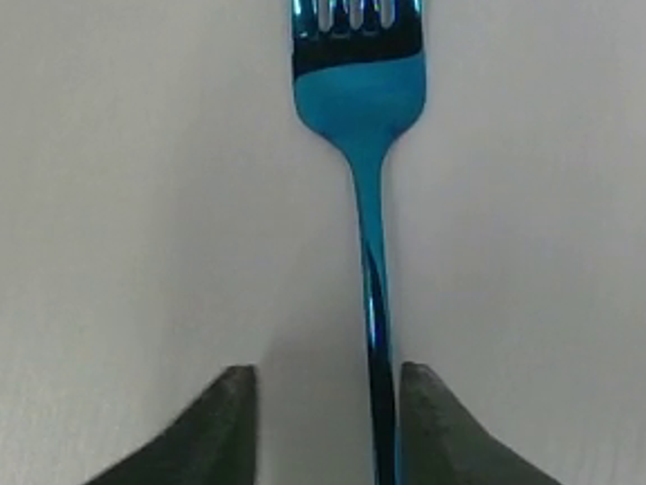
- Depth difference? the blue metal fork @ x=360, y=93 vs. pixel x=205, y=463. Answer in mm.
- The range offset of the blue metal fork @ x=360, y=93 beyond pixel x=205, y=463 is 60 millimeters.
- how far apart the blue metal fork @ x=360, y=93 and pixel x=216, y=59
Answer in mm.
- Between the blue metal fork @ x=360, y=93 and pixel x=216, y=59, the distance is 27 millimeters.
- Based on this photo, what's the distance between pixel x=337, y=474 and pixel x=438, y=272 in mm?
- Measured point to point, pixel x=337, y=474 and pixel x=438, y=272 are 41 millimeters apart.
- Quick one: depth of pixel x=241, y=7 in mm?
- By my estimate, pixel x=241, y=7 is 163 millimeters from the camera.
- Estimate how far from the lens pixel x=337, y=474 is. Answer in mm.
- The depth of pixel x=337, y=474 is 157 millimeters.
- Estimate how far from the lens pixel x=216, y=59 is. Answer in mm.
- Pixel x=216, y=59 is at a depth of 162 millimeters.
